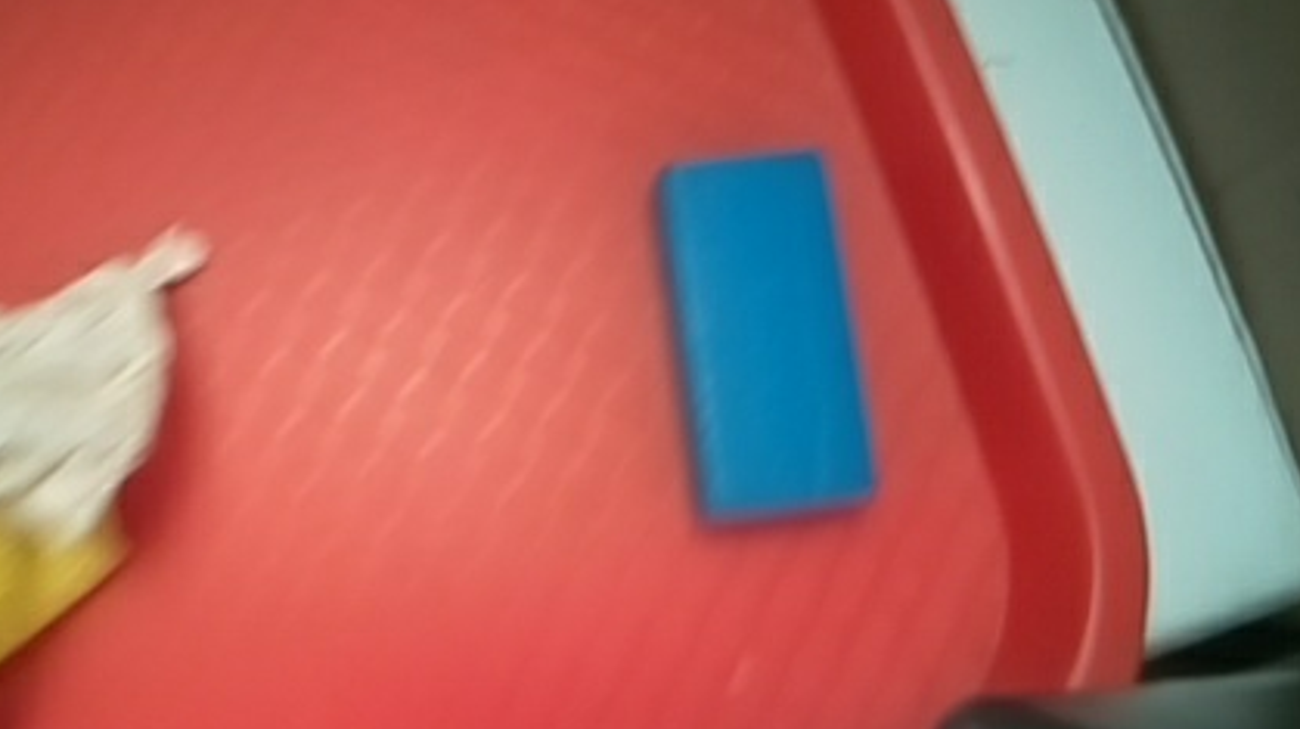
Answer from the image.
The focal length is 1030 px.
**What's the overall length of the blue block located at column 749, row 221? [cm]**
6.7 cm.

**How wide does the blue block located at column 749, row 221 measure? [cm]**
3.3 cm.

